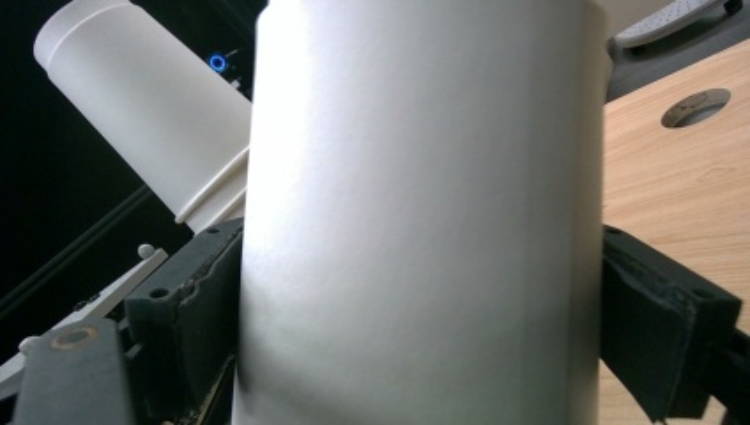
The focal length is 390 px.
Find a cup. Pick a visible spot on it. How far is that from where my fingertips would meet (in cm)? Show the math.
Where the fingertips would meet: at (404, 234), depth ≈ 11.2 cm
Cup: at (425, 220), depth ≈ 5.9 cm
Ahead = object depth − fingertip depth = 5.9 − 11.2 = -5.3 cm
Right of the fingertips ≈ -0.1 cm
Down from the fingertips ≈ -0.5 cm
Straight-line distance = √(ahead² + right² + down²) = √((-5.3)² + (-0.1)² + (-0.5)²) = 5.3 cm
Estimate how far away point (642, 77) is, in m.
1.583
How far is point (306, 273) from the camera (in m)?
0.065
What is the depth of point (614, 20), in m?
1.290
